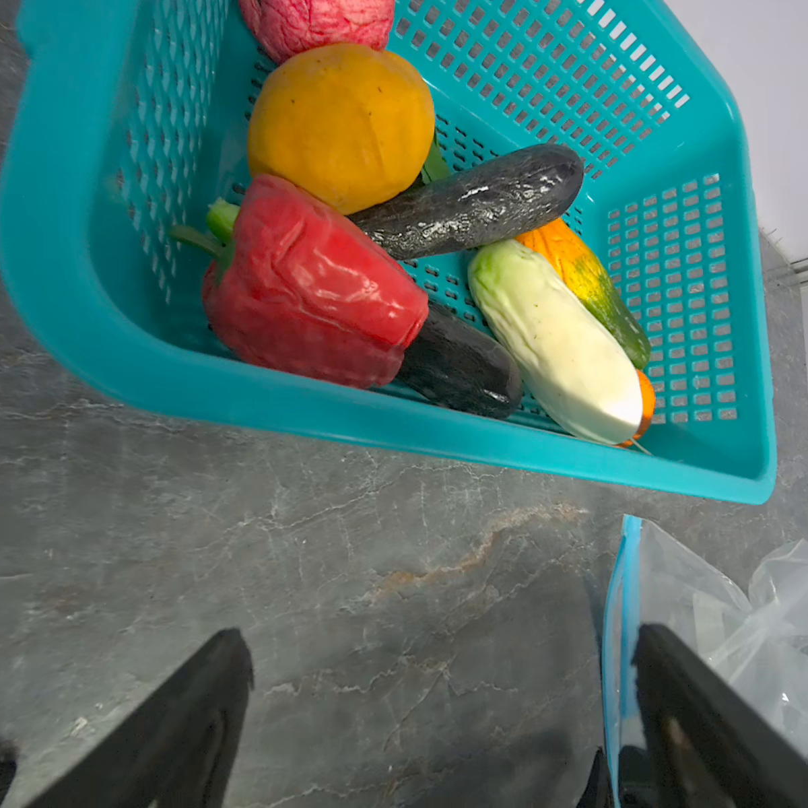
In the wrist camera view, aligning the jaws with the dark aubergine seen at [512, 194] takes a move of forty-four millimetres to the right and seventy millimetres up.
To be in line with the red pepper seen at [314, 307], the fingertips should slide thirty-six millimetres to the left.
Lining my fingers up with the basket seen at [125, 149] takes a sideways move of seventy-one millimetres to the left.
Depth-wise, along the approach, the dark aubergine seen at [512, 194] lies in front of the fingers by one hundred ninety-two millimetres.
